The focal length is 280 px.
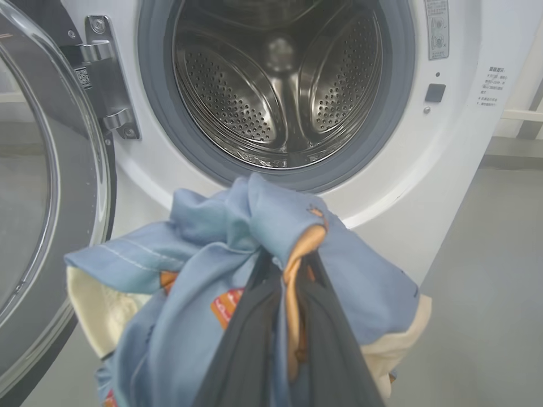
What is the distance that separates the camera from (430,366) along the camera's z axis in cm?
48.3

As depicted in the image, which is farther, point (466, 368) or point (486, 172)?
point (486, 172)

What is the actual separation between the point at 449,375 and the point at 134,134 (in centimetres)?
63.2

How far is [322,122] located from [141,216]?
0.301 meters

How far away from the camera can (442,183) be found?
15.17 inches

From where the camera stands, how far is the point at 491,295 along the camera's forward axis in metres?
0.602

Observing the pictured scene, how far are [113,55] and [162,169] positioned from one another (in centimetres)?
14.6

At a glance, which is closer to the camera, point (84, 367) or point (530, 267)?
point (84, 367)

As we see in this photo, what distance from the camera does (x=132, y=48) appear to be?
31.0cm

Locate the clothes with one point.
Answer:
(199, 249)

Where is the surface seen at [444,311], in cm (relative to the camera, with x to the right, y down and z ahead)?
(37.3, 23.4, 57.5)

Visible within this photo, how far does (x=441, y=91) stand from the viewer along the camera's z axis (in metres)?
0.326

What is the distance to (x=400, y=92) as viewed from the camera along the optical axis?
0.330 metres

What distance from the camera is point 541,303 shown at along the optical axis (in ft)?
1.905

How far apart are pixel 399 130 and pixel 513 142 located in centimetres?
137.2

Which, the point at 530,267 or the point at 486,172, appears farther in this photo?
the point at 486,172

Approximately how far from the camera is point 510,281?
635 millimetres

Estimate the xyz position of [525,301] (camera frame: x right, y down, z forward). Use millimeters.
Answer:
(580, 226, 584)
